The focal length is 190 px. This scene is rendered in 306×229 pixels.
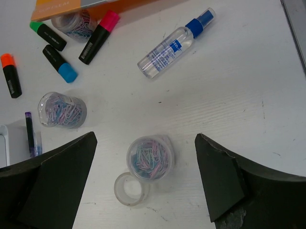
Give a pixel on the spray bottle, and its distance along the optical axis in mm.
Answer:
(174, 44), 267 mm

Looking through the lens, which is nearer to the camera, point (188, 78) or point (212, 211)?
point (212, 211)

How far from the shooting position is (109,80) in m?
0.33

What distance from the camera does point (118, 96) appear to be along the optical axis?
1.052 feet

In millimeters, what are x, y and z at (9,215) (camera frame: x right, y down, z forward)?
(-50, 35, 65)

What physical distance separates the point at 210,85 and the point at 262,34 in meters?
0.10

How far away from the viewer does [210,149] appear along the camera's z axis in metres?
0.11

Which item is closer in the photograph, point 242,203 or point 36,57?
point 242,203

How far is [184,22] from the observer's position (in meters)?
0.29

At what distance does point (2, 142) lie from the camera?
0.40 meters

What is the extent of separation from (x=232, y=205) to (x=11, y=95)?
0.48 m

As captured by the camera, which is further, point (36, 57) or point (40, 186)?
point (36, 57)

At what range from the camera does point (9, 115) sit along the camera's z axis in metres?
0.41

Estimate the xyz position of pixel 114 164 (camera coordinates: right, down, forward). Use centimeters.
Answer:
(-6.5, 7.9, 30.9)

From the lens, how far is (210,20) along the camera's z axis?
26.6 cm

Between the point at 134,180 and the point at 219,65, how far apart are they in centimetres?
21.5

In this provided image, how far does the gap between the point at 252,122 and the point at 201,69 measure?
0.10m

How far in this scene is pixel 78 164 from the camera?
0.12 metres

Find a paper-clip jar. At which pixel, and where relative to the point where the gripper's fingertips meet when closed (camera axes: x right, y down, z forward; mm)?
[149,157], offset (2, 34, 84)
